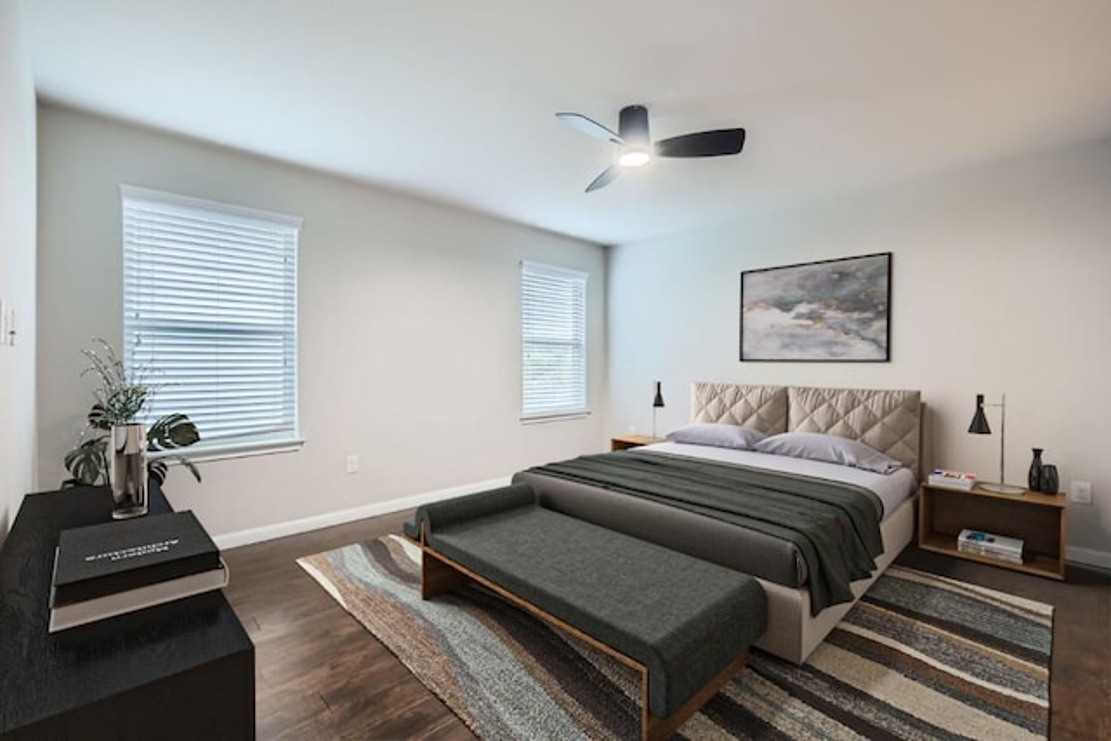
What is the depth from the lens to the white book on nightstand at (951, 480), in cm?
324.0
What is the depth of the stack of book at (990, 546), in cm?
311.9
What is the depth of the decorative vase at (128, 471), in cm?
154.6
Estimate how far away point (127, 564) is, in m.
0.956
